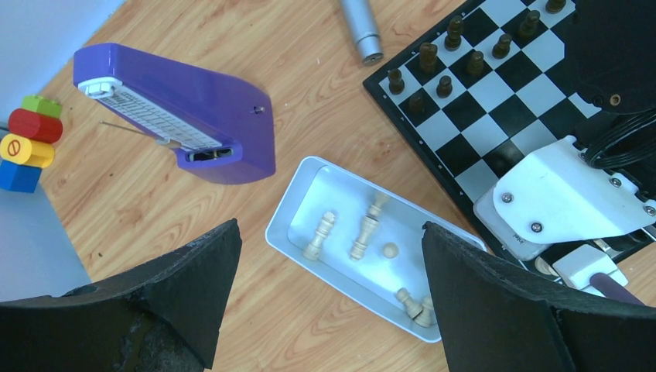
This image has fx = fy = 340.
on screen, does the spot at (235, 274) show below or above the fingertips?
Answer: The spot at (235, 274) appears below the fingertips in the image.
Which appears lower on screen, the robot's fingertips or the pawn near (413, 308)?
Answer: In the photo, the pawn near (413, 308) appears lower than the robot's fingertips.
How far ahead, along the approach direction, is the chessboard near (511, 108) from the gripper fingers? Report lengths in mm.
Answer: 185 mm or so.
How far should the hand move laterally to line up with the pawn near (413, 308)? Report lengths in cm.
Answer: 8.0 cm right, roughly.
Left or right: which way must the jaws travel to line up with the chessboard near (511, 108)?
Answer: Right, that's it.
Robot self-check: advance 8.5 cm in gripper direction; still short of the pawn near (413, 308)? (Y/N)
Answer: N.
